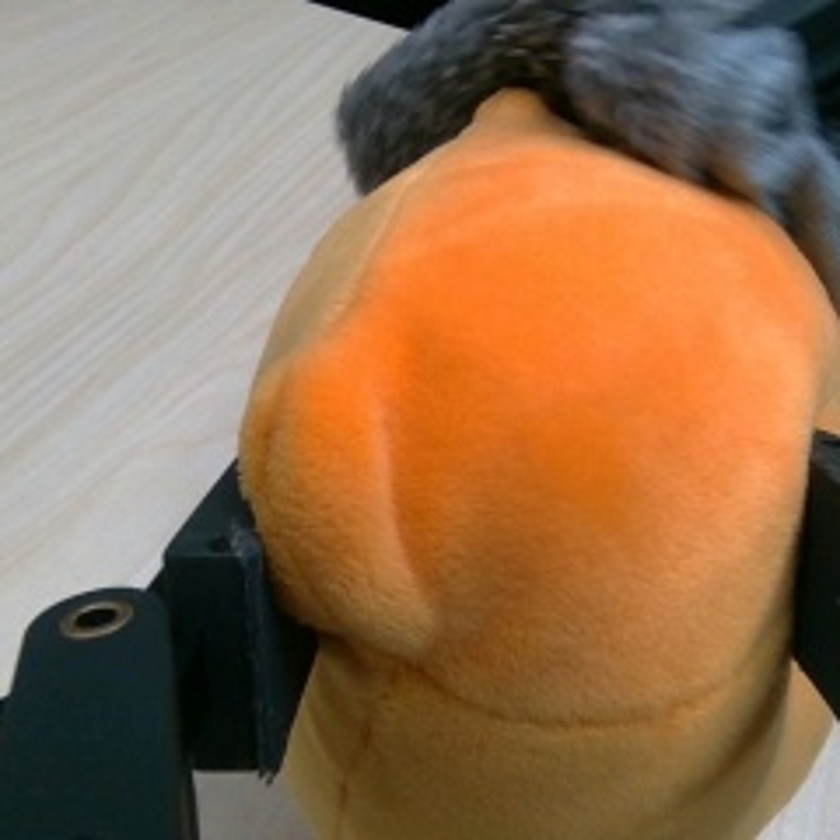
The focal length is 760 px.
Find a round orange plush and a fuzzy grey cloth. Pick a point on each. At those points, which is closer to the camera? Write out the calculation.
Round orange plush: pixel (551, 379), depth ≈ 7.4 cm
Fuzzy grey cloth: pixel (680, 85), depth ≈ 10.9 cm
Depths: 7.4 < 10.9
Closer to the camera: round orange plush
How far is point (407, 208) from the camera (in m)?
0.083
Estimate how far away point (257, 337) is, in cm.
26.9
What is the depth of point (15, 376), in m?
0.244
